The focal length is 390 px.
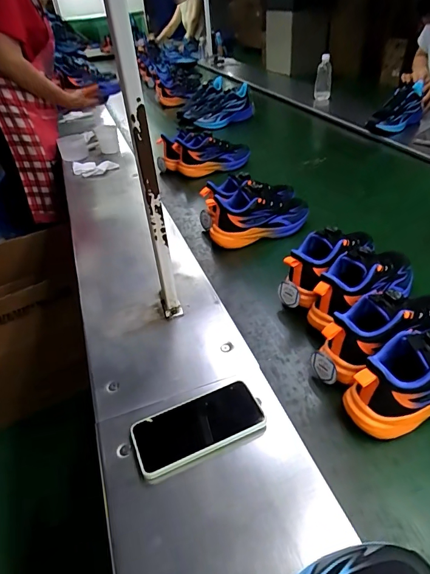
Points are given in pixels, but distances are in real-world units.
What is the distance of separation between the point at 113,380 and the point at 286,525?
298 mm

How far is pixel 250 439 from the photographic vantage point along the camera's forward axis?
19.08 inches

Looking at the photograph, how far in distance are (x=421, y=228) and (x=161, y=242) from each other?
0.782m

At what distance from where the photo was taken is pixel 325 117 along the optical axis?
64.14 inches

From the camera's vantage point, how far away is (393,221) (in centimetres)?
106.6

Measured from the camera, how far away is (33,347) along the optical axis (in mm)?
1238

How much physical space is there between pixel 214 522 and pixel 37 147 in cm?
135.1

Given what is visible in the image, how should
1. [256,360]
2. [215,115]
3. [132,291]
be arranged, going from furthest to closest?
[215,115]
[132,291]
[256,360]

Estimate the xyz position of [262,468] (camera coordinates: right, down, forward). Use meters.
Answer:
(0.056, 0.214, 0.461)

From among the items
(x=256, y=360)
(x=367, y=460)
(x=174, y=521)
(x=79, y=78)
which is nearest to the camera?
(x=174, y=521)

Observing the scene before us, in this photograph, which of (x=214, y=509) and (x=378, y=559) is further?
(x=214, y=509)

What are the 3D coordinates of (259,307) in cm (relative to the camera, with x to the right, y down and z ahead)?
(8.0, 3.7, 70.7)

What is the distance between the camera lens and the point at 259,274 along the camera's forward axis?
2.532 ft

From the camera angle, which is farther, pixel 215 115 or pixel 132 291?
pixel 215 115

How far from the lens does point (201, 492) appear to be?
0.445 metres

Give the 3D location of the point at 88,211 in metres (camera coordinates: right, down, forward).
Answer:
(-0.322, -0.192, 0.999)

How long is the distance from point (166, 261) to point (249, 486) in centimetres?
34.3

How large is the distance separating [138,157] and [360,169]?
3.058ft

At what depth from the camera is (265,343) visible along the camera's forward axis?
0.627 meters

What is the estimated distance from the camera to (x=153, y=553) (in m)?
0.396

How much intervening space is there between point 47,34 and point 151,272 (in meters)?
1.176

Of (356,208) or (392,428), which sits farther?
(356,208)

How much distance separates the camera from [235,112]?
5.098ft
